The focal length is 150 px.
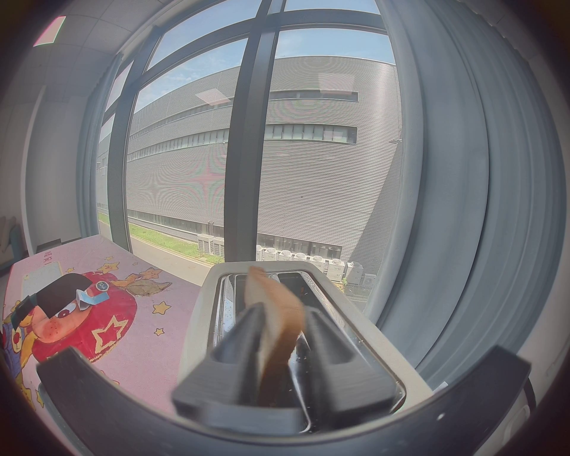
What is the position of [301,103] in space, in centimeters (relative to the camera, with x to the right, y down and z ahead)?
(6.1, -43.9, 44.8)

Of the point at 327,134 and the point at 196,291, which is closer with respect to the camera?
the point at 196,291

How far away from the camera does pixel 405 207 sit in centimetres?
29.3

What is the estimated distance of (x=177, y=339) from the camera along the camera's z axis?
0.185m

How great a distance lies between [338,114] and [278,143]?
9.23 inches

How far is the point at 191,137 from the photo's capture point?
0.592 meters

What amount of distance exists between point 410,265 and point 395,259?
0.042 meters

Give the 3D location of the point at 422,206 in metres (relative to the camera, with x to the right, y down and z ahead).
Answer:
(0.313, -0.049, 0.275)

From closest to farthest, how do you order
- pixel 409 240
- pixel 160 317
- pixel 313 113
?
pixel 160 317 → pixel 409 240 → pixel 313 113

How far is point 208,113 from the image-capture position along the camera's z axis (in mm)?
544

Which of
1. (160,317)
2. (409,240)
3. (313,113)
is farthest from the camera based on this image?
(313,113)

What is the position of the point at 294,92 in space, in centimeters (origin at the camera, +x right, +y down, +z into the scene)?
(3.6, -49.1, 44.5)

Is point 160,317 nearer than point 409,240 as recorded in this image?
Yes

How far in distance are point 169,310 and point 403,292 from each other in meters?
0.525

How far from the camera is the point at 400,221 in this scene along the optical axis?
0.304 metres

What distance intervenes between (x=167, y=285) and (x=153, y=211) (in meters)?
0.775

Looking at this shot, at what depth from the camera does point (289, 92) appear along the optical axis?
1.485 ft

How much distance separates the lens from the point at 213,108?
1.753 feet

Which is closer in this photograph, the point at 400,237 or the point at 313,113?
the point at 400,237

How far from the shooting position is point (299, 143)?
50.9 cm

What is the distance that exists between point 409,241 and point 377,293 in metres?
0.154

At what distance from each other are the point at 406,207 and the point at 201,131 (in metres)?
0.806

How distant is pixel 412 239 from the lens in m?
0.294
